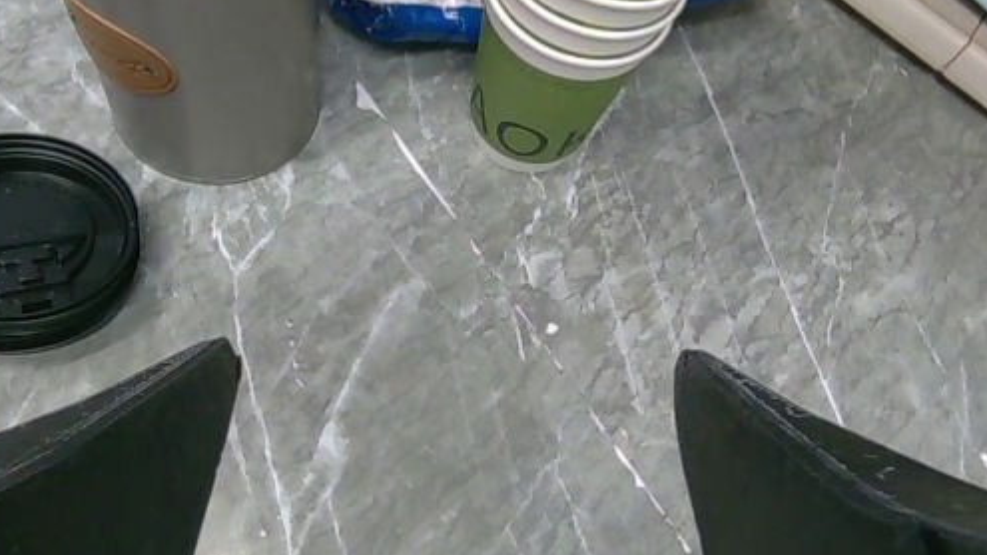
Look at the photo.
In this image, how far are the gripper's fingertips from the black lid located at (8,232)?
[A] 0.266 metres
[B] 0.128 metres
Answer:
[A]
